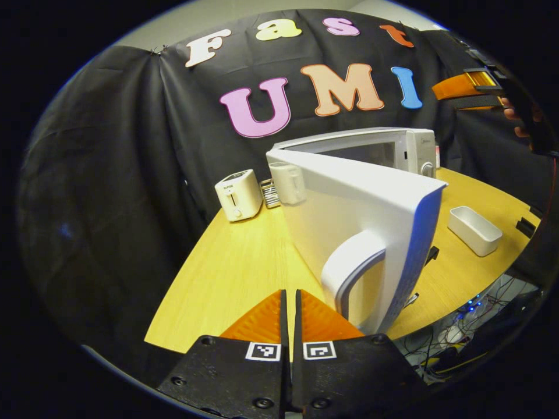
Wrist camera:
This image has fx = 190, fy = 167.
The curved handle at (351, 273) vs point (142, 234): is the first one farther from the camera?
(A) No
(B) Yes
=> A
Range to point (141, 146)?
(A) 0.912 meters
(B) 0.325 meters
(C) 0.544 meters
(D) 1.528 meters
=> C
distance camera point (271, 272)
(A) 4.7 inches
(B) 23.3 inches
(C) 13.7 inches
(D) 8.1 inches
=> C
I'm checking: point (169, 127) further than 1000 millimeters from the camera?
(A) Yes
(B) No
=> B
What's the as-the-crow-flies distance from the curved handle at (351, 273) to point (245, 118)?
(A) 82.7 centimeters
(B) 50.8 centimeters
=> A
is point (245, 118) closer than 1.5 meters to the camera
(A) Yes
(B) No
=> A
